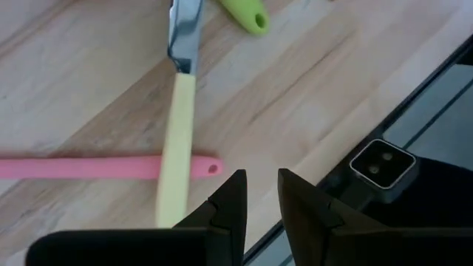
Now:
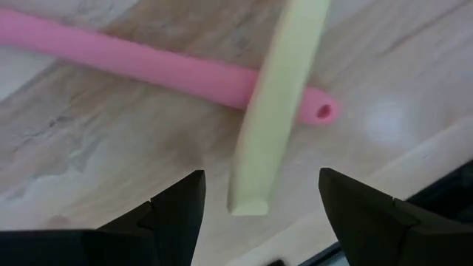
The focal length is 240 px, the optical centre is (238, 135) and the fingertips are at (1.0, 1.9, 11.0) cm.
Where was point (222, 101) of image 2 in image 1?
[142, 177]
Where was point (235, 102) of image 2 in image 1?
[151, 176]
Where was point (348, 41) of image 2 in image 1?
[220, 124]
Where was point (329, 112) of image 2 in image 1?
[216, 168]
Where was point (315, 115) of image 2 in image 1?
[207, 172]
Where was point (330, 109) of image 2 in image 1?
[217, 167]
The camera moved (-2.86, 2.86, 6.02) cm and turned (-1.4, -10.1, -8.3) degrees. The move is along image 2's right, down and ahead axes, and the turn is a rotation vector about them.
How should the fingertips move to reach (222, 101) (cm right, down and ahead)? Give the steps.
Same point in image 1: (142, 177)
Lens distortion: small
Corrected for the turn = (142, 177) rotated by (1.4, 10.1, 8.3) degrees = (184, 158)
Parallax in y = 158 - 101 = 57 px
Pixels from centre = 158 - 135 = 23 px
Depth = (focal length × move down - pixels from centre × move ahead) / parallax = (240 × 2.86 - 23 × 6.02) / 57 = (686.4 - 138.46) / 57 = 547.94 / 57 = 9.6 cm
Right of the camera = (x - centre x) × depth / focal length = (222 - 238) × 9.6 / 240 = -0.6 cm
Down from the camera = (y - centre y) × depth / focal length = (101 - 135) × 9.6 / 240 = -1.4 cm
From the fingertips = (right, down, depth) - fingertips = (-0.6, -1.4, 9.6) - (1.0, 1.9, 11.0) = (-1.6, -3.3, -1.4) cm
If I closed now, would that point be between the fingertips? no
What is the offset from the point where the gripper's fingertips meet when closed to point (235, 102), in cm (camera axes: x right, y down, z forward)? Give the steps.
Same point in image 1: (151, 176)
Lens distortion: small
Corrected for the turn = (151, 176) rotated by (1.4, 10.1, 8.3) degrees = (192, 159)
Parallax in y = 159 - 102 = 57 px
Pixels from centre = 159 - 135 = 24 px
Depth = (focal length × move down - pixels from centre × move ahead) / parallax = (240 × 2.86 - 24 × 6.02) / 57 = (686.4 - 144.48) / 57 = 541.92 / 57 = 9.5 cm
Right of the camera = (x - centre x) × depth / focal length = (235 - 238) × 9.5 / 240 = -0.1 cm
Down from the camera = (y - centre y) × depth / focal length = (102 - 135) × 9.5 / 240 = -1.3 cm
From the fingertips = (right, down, depth) - fingertips = (-0.1, -1.3, 9.5) - (1.0, 1.9, 11.0) = (-1.1, -3.2, -1.5) cm
If I closed now, would that point be between the fingertips? no
